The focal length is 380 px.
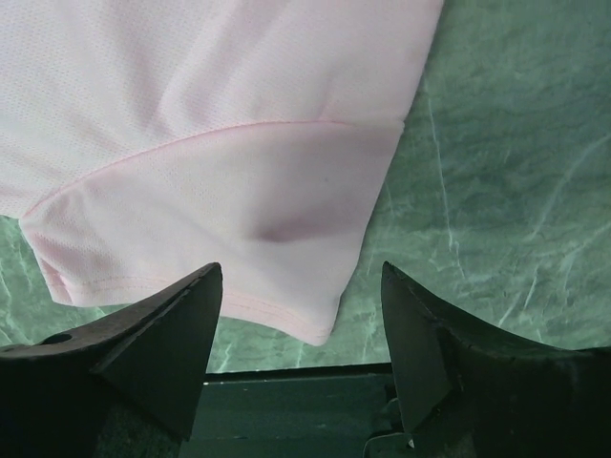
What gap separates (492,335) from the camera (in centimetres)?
7.9

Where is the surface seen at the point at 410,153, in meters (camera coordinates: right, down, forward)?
(0.039, -0.030, 0.151)

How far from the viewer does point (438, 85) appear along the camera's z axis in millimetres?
136

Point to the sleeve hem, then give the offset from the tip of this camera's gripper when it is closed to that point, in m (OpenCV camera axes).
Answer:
[287,316], offset (-0.008, 0.029, 0.051)

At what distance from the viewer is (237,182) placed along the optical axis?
166 mm

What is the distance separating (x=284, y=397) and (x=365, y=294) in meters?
0.107

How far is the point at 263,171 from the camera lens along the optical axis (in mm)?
162

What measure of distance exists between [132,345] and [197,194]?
104 millimetres

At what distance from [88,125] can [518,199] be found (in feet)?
0.605

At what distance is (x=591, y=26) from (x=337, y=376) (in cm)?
20.7

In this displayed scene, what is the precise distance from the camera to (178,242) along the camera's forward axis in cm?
18.8

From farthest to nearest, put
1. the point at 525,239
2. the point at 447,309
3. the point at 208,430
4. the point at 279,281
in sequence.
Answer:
1. the point at 208,430
2. the point at 279,281
3. the point at 525,239
4. the point at 447,309

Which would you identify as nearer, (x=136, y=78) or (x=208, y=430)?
(x=136, y=78)

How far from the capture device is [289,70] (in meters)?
0.138

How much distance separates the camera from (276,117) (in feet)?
0.487

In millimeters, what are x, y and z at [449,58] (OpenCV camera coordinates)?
(48, -59, 130)

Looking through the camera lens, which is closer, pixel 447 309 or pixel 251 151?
pixel 447 309

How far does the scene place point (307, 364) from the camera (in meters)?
0.230
